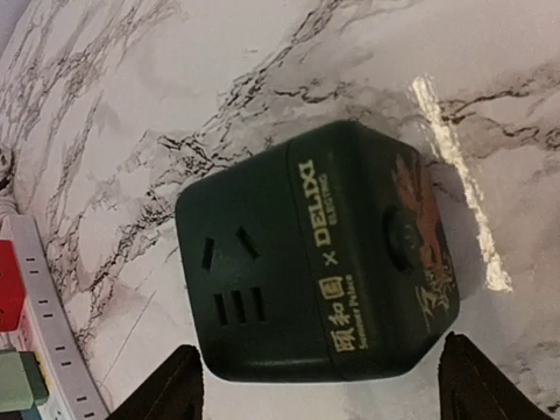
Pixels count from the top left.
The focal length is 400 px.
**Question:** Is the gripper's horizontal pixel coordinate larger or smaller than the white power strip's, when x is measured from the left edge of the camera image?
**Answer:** larger

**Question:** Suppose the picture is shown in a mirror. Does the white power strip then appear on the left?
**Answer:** no

